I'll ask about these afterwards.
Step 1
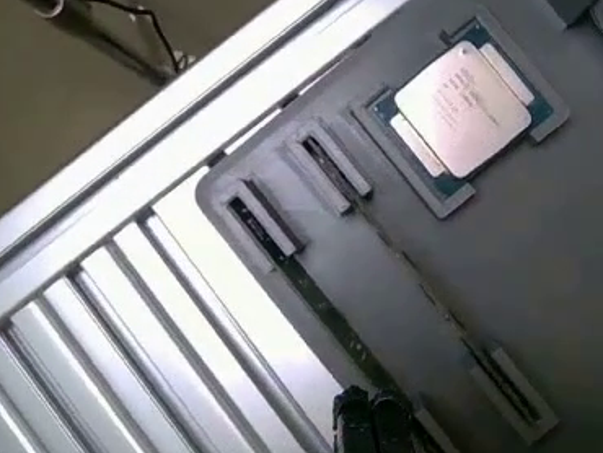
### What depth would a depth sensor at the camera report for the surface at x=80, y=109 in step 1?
46.0 inches

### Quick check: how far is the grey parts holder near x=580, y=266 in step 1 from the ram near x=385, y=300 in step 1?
3.1 inches

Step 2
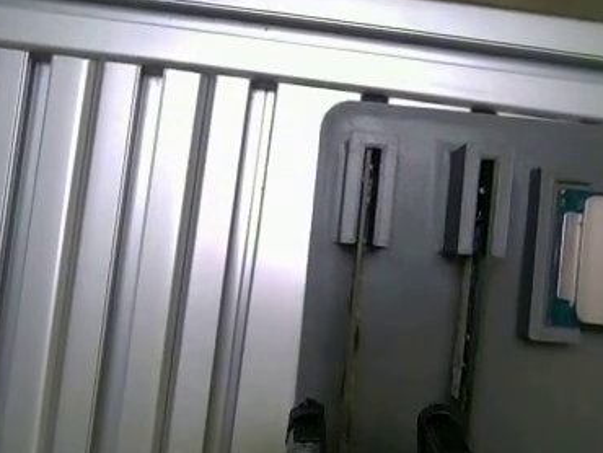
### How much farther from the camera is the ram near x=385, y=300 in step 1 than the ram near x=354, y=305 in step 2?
2.0 inches

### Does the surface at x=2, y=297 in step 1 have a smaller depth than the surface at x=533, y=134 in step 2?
nope

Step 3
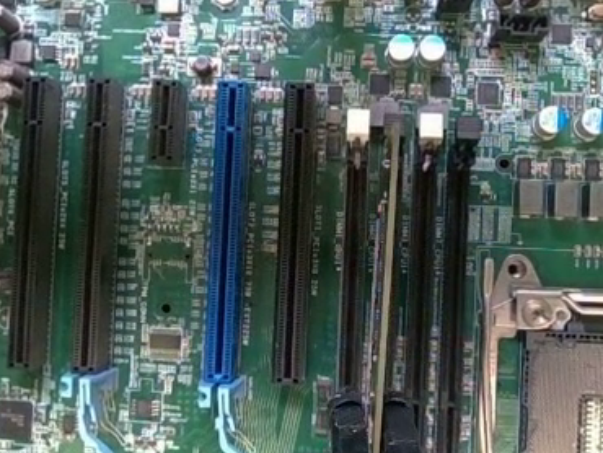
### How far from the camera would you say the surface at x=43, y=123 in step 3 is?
7.7 inches

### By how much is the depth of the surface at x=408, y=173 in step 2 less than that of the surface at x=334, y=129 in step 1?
1.7 inches

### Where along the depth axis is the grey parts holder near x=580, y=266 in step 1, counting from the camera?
9.8 inches

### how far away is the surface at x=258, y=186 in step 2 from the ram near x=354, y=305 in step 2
2.2 inches

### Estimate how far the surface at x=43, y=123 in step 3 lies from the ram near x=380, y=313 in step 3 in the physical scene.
4.6 inches

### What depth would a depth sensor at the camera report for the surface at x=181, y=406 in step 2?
8.7 inches

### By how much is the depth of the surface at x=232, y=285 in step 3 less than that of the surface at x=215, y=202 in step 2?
1.5 inches

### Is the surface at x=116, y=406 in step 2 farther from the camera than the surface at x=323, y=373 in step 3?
yep

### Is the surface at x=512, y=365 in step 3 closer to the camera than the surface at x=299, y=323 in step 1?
yep

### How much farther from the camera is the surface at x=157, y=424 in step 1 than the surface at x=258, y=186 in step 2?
1.8 inches

